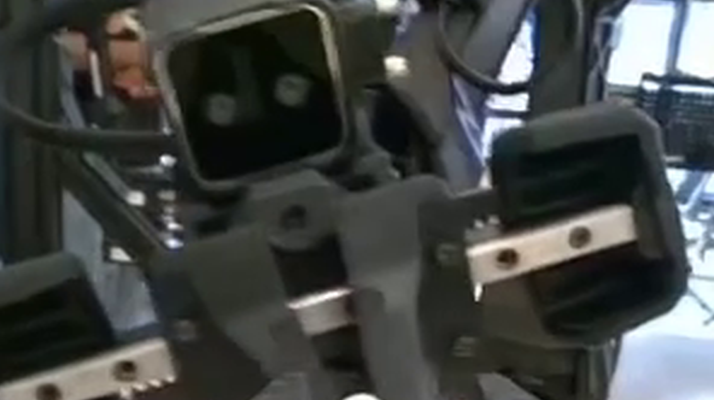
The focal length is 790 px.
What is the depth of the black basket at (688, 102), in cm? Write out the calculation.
Physical size ≈ 42.9 cm
Opposite edges: (686, 75), (686, 167)
Size in the image = 167 − 75 = 92 px
Distance = focal length × physical size ÷ size in the image = 790 × 42.9 ÷ 92 = 368.4 cm
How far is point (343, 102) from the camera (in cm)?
20.3
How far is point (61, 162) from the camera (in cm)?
51.4
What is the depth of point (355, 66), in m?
0.202
